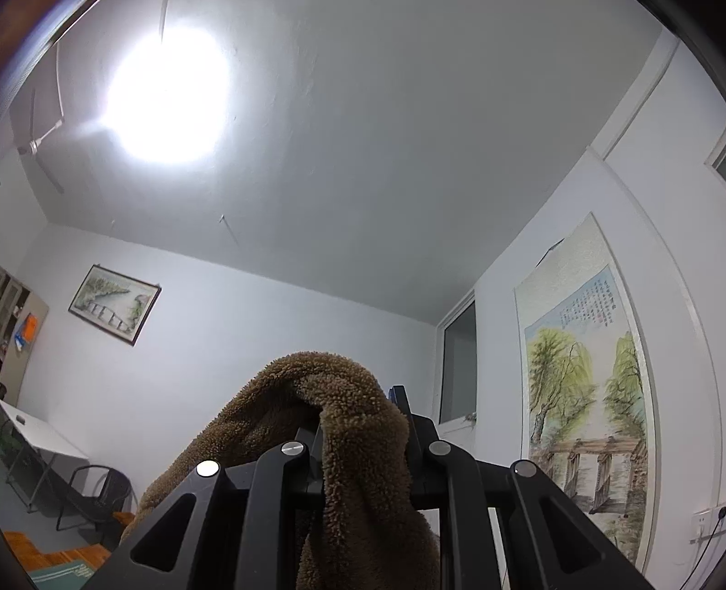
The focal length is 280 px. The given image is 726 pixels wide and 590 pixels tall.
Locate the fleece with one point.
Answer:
[354, 418]

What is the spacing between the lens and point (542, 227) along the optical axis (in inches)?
58.33

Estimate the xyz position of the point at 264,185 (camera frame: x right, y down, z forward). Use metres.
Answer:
(-0.674, -0.767, 1.754)

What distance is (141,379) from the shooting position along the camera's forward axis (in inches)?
69.85

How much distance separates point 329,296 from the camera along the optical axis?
2.75 meters

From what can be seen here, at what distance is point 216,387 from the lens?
6.492 feet

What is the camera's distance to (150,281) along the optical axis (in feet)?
7.38

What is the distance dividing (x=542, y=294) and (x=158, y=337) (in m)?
2.94

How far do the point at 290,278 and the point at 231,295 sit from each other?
1.931 feet

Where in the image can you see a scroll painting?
(591, 410)

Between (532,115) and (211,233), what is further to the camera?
(211,233)

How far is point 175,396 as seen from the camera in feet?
5.96

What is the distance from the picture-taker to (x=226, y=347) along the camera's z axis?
2182mm

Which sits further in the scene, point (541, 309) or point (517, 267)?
point (517, 267)

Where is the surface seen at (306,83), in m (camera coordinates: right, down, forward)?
(-0.294, -1.111, 1.138)

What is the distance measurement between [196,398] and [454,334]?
7.870ft

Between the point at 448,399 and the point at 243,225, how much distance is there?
2286 mm

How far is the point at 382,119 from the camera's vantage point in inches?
50.71

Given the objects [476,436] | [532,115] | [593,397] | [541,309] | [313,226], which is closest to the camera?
[593,397]
